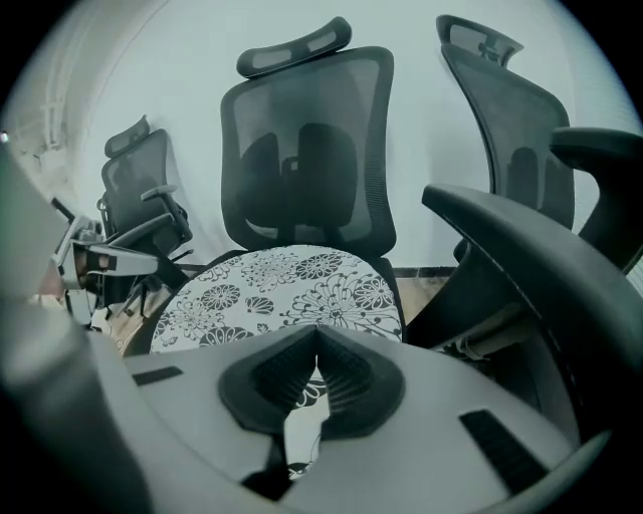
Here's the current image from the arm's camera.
Compute the depth difference, point (x=403, y=176) minus point (x=225, y=257). I need it in centimetres. Round it.
Answer: 12 cm
From the camera's point of view, which is nearer: the cushion located at (x=280, y=285) or point (x=284, y=249)?
Answer: The cushion located at (x=280, y=285)
In this picture, how far from the camera is point (x=294, y=287), in centimetres? Round it.
Answer: 26 cm
Straight-line distance, point (x=294, y=287) to the cushion located at (x=280, y=285), in centimetres? Round it.
Answer: 3 cm
camera distance: point (x=378, y=332) less than point (x=292, y=255)?
Answer: Yes
Compute the norm of the vector from point (x=272, y=180) to point (x=378, y=332). I need it in centimetres. Round it.
Answer: 37 cm
